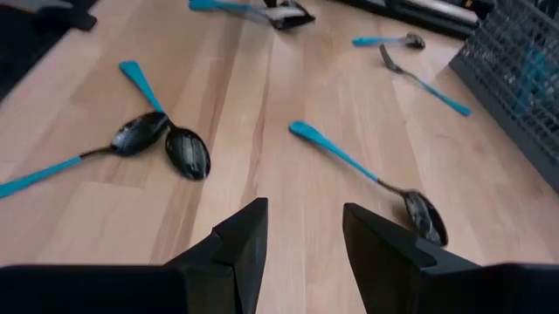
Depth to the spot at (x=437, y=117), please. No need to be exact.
Its depth is about 0.40 meters.

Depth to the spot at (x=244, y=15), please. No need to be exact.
Its depth is about 0.43 meters.

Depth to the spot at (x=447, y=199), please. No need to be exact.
Its depth is about 0.31 meters.

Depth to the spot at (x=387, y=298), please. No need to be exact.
Its depth is about 0.07 meters.

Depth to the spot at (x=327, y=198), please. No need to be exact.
Its depth is about 0.27 meters.

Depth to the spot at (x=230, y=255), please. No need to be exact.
Its depth is about 0.06 meters.

